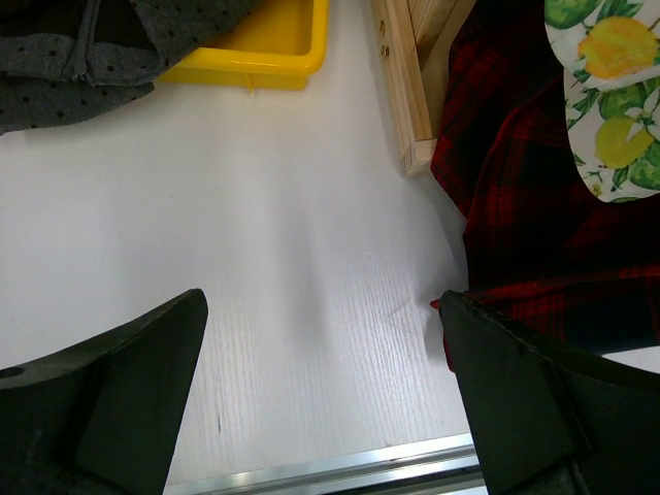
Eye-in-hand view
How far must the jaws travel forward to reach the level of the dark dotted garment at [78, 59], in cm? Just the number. 19.1
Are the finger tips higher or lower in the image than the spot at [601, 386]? higher
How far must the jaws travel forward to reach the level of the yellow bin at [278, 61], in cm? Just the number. 23.0
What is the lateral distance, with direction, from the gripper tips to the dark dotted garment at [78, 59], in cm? left 17.1
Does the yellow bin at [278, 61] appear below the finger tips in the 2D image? no
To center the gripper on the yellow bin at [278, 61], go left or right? left
